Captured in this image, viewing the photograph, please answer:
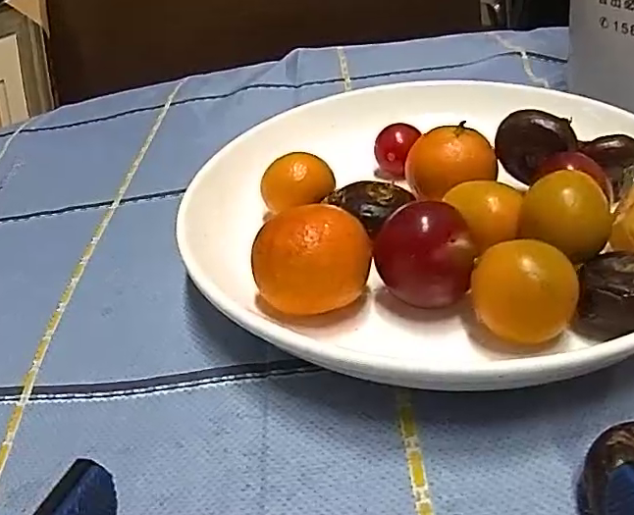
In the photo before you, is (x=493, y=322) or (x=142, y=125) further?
(x=142, y=125)

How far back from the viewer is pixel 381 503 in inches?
6.89

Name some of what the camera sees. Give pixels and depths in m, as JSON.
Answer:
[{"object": "white plate", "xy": [232, 164], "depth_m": 0.319}]

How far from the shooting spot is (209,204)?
0.289 m

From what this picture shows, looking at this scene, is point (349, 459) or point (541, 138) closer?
point (349, 459)

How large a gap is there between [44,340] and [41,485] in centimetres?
8.8

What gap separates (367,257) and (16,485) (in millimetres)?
162

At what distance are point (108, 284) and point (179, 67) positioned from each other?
89.8cm

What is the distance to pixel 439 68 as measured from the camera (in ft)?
1.651

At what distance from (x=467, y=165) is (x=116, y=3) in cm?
98.1

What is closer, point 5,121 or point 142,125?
point 142,125

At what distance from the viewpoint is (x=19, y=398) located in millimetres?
235

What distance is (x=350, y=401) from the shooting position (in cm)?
21.2

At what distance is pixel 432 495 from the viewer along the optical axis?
17.4cm

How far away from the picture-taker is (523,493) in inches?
6.66

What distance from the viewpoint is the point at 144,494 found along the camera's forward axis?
0.619 feet

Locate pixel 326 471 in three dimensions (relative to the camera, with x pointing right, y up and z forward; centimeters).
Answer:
(0.2, -6.9, 18.8)

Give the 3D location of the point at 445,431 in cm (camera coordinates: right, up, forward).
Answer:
(4.3, -5.8, 19.5)
